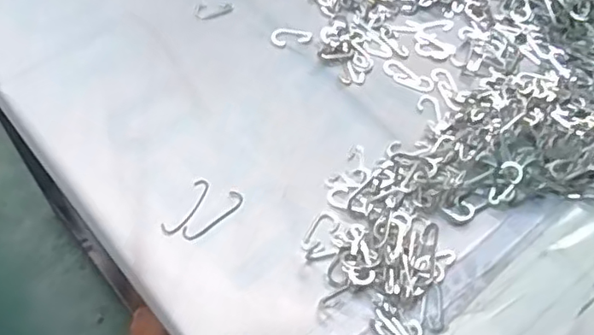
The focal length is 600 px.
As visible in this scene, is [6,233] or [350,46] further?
[6,233]

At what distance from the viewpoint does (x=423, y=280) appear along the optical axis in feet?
1.431

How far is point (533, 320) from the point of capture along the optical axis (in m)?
0.433

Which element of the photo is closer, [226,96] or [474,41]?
[226,96]

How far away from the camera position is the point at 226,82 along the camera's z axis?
1.732 feet

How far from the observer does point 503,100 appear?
0.528 m

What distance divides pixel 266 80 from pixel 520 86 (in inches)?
8.94

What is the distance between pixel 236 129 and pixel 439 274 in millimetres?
199

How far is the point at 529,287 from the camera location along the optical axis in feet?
1.470

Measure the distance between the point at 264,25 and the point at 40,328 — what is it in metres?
0.926

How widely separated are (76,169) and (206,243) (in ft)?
0.403

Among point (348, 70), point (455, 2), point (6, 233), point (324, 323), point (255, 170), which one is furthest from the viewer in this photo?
point (6, 233)

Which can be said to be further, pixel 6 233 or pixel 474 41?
pixel 6 233

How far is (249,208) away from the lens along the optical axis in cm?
46.4

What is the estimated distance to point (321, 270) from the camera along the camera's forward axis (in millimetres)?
440

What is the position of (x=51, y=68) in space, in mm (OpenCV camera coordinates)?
(-216, -87, 530)

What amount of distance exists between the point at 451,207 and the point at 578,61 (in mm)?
210

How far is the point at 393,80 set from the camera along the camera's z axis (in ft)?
1.780

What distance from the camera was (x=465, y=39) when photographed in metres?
0.575

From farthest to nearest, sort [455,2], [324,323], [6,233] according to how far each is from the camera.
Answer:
[6,233] → [455,2] → [324,323]

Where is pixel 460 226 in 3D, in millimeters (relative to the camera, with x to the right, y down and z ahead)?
(127, 46, 468)

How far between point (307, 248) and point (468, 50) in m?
0.257

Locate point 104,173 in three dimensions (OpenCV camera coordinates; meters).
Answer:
(-0.152, 0.005, 0.473)
